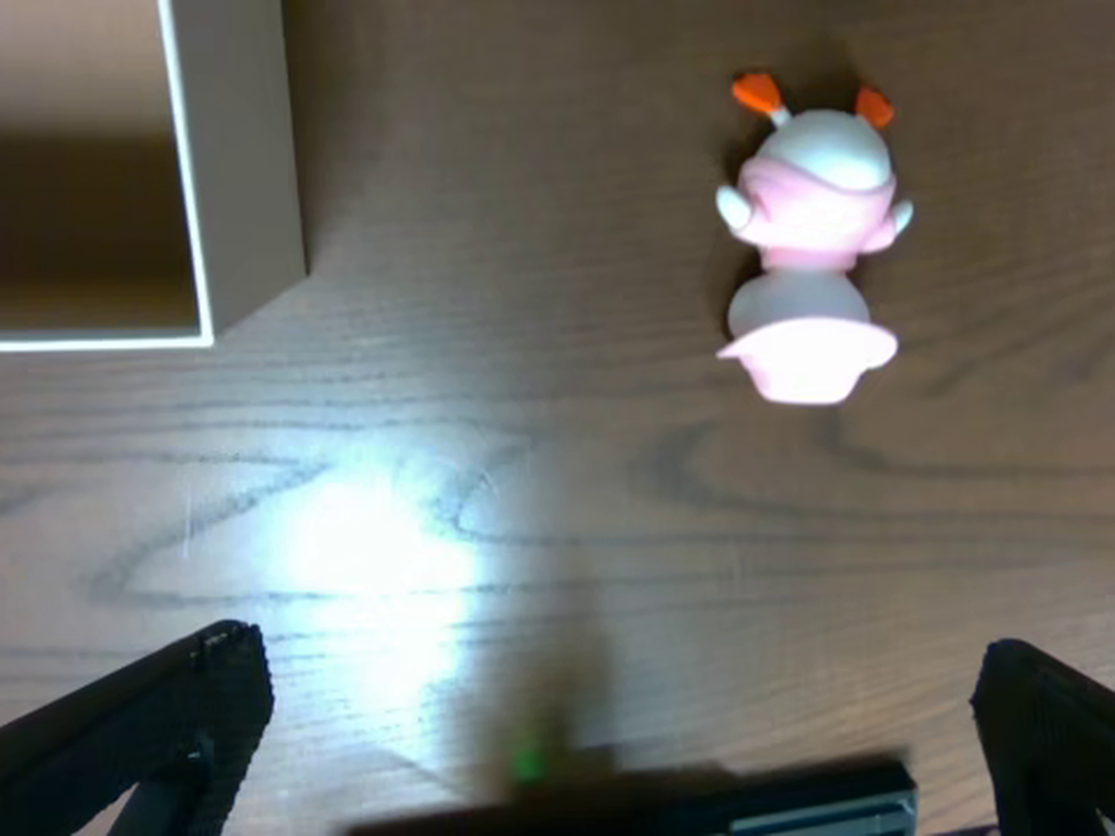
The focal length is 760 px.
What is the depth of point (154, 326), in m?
0.20
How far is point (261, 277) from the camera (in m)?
0.23
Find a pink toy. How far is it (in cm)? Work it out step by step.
Location: (811, 210)
Opposite edges: (790, 403), (825, 113)
Size in pixels = sqrt((825 - 790)^2 + (403 - 113)^2) = 292 px
Actual size: about 10.3 cm
Depth = focal length * actual size / size in pixels = 760 * 10.3 / 292 = 26.8 cm
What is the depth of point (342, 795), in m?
0.36
